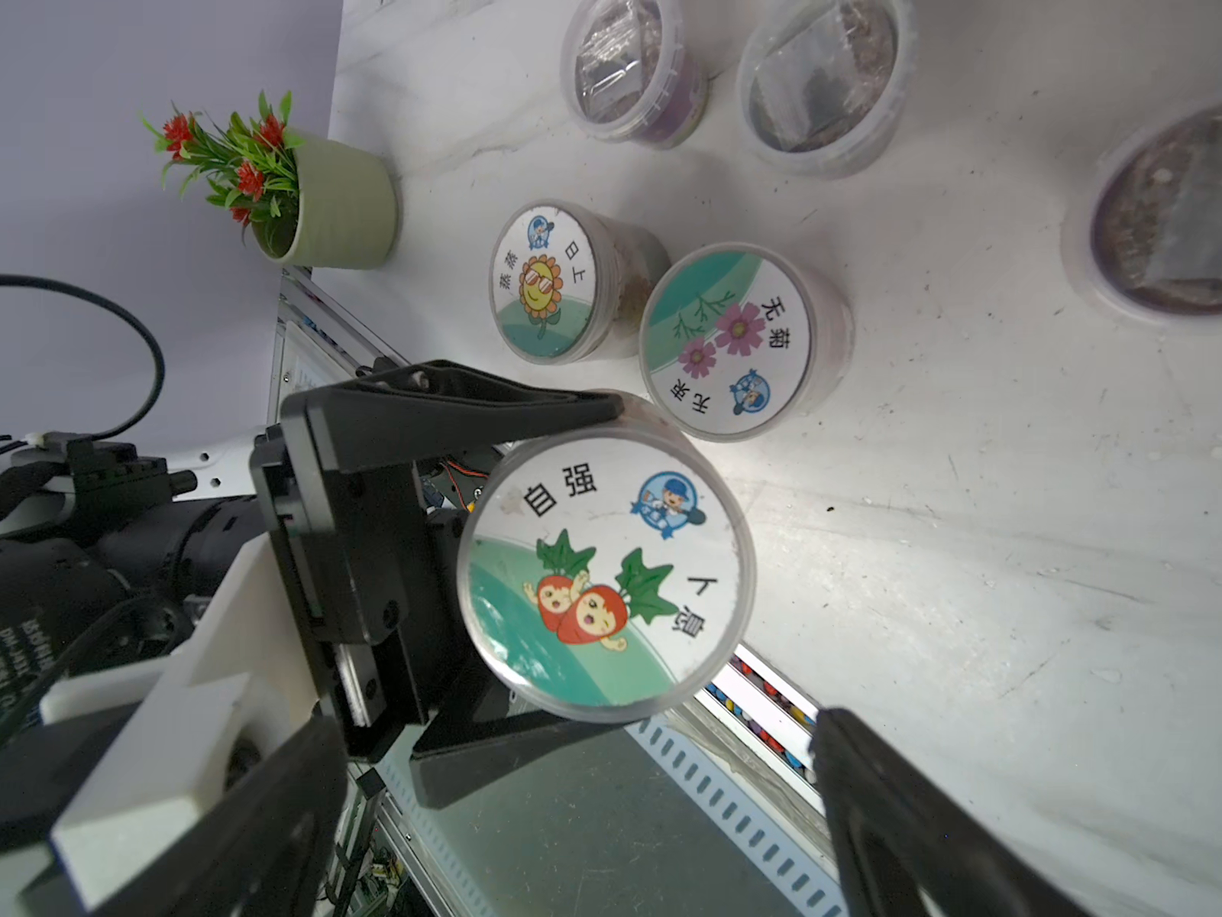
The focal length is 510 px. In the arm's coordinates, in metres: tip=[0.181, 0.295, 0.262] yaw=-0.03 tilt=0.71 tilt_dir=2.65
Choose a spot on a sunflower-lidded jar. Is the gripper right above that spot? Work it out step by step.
Sunflower-lidded jar: pixel (580, 265)
Where the gripper would land: (706, 618)
Offset right in the image: about -0.118 m
Offset up in the image: about 0.109 m
Image right, in the arm's axes = (cos(yaw), sin(yaw)) = (cos(-0.03), sin(-0.03)) = (1.000, -0.030)
Image up, in the arm's axes = (-sin(yaw), cos(yaw)) = (0.030, 1.000)
Move = offset right * image right + offset up * image up = -0.118 * (1.000, -0.030) + 0.109 * (0.030, 1.000) = (-0.115, 0.113) m
New position = tip + move = (0.181, 0.295) + (-0.115, 0.113) = (0.066, 0.408) m
Distance to move = sqrt((-0.115)^2 + 0.113^2) = 0.161 m
Lined up (within 0.02 m)? 0.161 >= 0.02, so no
